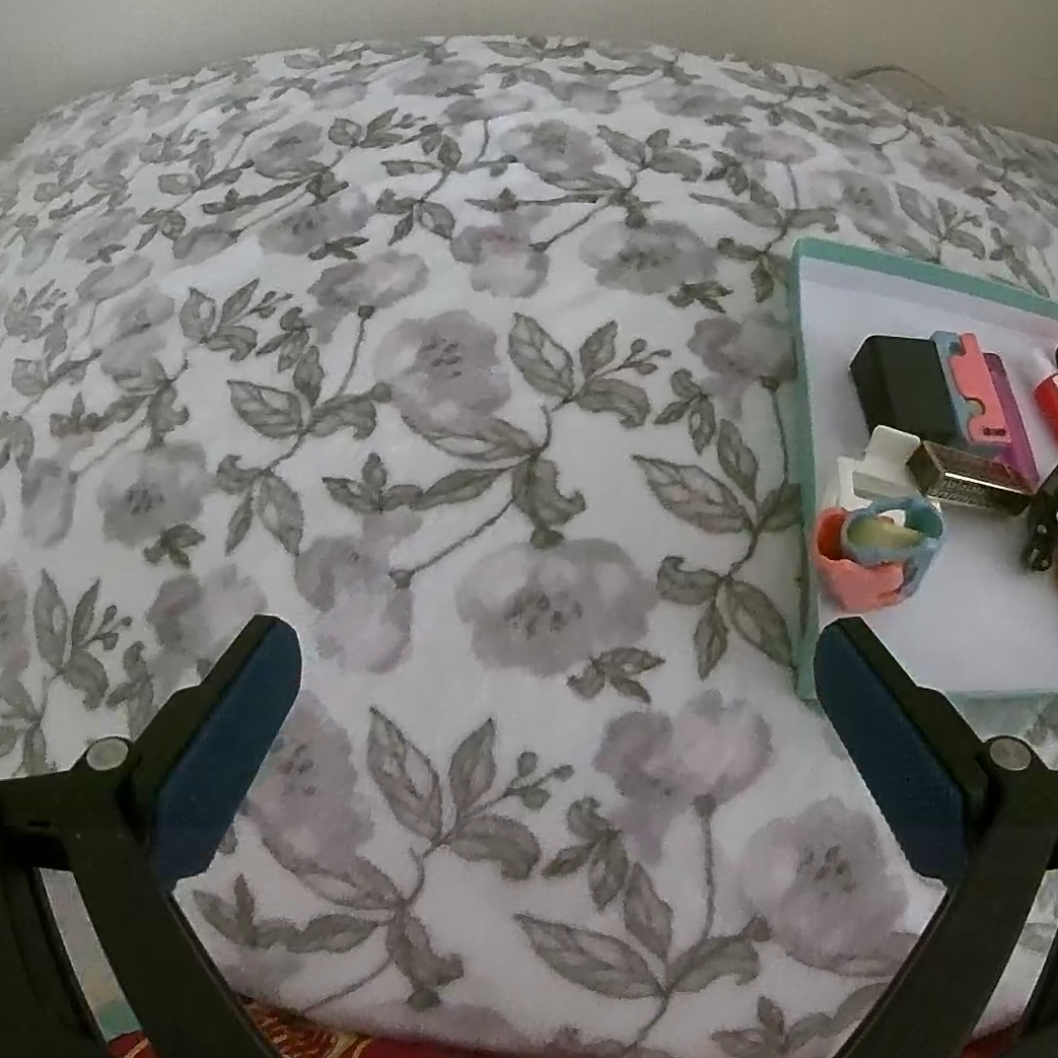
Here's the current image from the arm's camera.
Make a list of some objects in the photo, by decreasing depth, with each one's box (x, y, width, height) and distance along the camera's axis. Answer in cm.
black box: [850, 336, 113, 110], 25.3 cm
blue and orange toy: [932, 332, 79, 120], 25.3 cm

